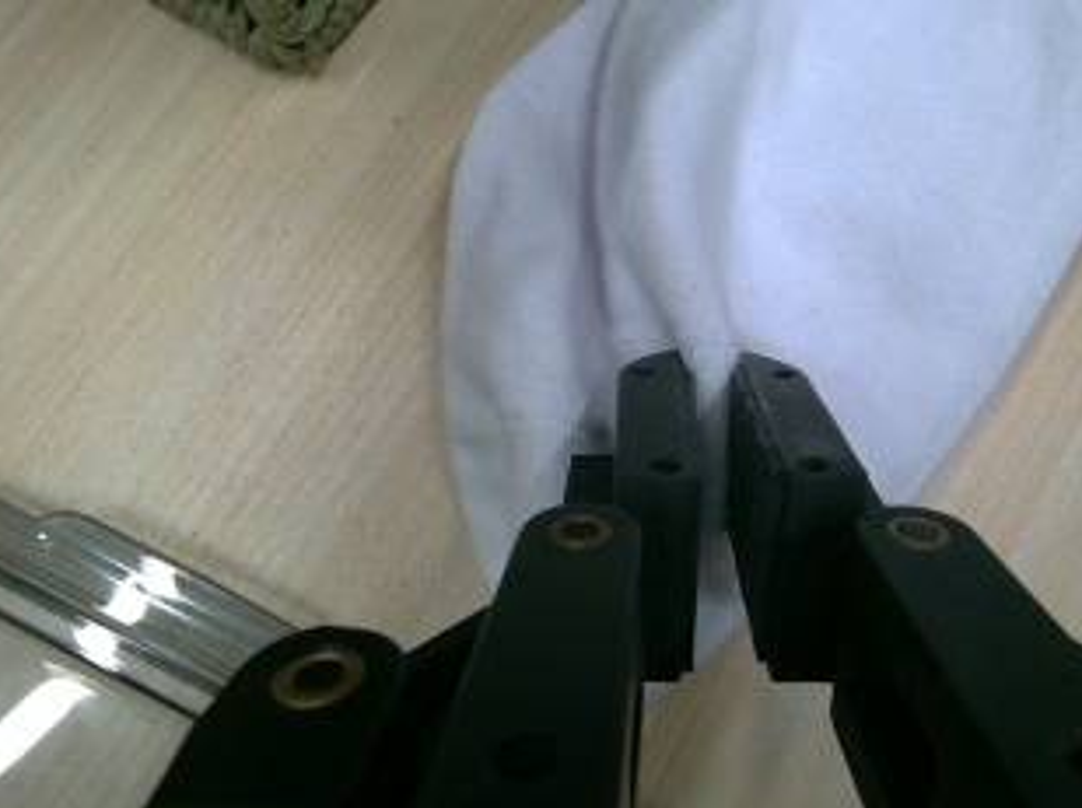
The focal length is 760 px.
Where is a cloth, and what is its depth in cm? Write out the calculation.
Position in the image: (786, 180)
Opposite edges: (541, 42), (995, 377)
Size in the image = √((995 − 541)² + (377 − 42)²) = 564 px
True size ≈ 8.2 cm
Depth = focal length × true size ÷ size in the image = 760 × 8.2 ÷ 564 = 11.0 cm
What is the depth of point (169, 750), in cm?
10.5
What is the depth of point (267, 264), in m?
0.12
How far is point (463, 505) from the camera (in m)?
0.11
